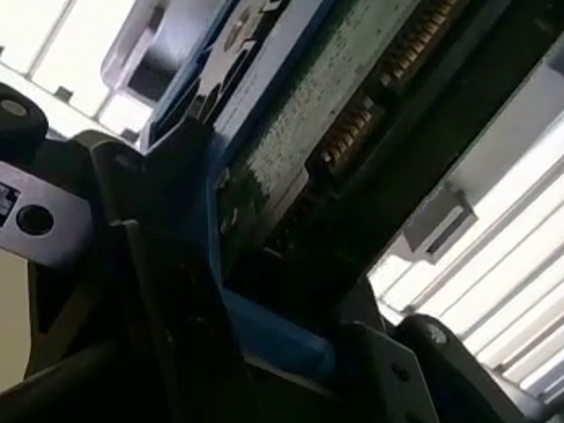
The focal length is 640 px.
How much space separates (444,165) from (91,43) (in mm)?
249

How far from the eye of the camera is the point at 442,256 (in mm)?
349

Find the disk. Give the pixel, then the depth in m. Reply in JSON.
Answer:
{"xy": [384, 38], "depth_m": 0.099}

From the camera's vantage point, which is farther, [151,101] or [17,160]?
[151,101]

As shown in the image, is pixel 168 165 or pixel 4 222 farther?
pixel 168 165

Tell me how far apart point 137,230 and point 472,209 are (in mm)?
277

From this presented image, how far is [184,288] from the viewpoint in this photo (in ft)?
0.277

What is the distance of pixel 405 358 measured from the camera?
0.329 ft

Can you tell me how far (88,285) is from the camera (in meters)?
0.090

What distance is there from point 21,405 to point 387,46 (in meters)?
0.070

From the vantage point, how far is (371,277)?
386mm

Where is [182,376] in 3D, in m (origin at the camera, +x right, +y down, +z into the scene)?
(-0.011, 0.018, 0.070)

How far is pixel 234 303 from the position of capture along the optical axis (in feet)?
0.321

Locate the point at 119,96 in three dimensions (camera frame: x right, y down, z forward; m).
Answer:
(-0.084, -0.059, 0.321)

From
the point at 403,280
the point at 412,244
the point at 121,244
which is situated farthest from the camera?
the point at 403,280

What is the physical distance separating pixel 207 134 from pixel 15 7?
0.213m

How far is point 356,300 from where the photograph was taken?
4.58 inches

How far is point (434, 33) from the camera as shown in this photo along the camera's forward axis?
0.315ft
